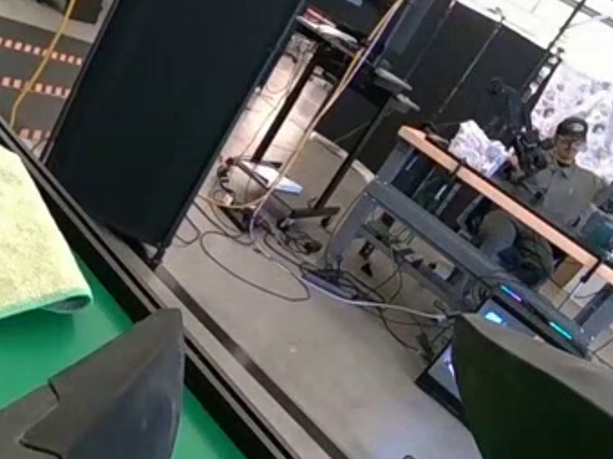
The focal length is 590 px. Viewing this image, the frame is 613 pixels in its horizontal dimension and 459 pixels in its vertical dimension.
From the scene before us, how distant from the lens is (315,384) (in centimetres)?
228.2

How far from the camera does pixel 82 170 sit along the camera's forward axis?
83.78 inches

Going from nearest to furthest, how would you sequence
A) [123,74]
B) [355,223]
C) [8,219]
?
[8,219] < [123,74] < [355,223]

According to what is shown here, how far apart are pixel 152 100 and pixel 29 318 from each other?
1.830 meters

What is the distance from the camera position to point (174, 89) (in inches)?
81.40

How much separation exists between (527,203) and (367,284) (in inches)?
37.90

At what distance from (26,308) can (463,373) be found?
30.3 centimetres

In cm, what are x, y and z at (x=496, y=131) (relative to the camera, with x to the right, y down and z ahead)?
(104.6, -54.6, 330.0)

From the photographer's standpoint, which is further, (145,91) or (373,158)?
(373,158)

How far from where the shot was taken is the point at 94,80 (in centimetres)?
200.8

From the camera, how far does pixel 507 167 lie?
10.501ft

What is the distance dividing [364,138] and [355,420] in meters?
1.744

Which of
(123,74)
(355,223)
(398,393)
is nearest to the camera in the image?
(123,74)

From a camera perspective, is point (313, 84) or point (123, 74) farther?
point (313, 84)

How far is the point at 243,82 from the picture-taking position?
6.919 feet

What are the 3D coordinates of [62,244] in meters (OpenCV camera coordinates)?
(-0.170, 0.011, 0.394)

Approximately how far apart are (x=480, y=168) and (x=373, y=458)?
161.2 centimetres

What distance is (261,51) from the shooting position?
2.077 m

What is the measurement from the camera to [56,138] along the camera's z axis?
2.065m

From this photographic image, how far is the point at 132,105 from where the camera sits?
2.063m

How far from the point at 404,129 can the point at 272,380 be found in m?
1.569

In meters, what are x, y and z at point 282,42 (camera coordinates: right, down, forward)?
(-0.088, -0.677, 2.109)

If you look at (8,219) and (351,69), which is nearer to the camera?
(8,219)
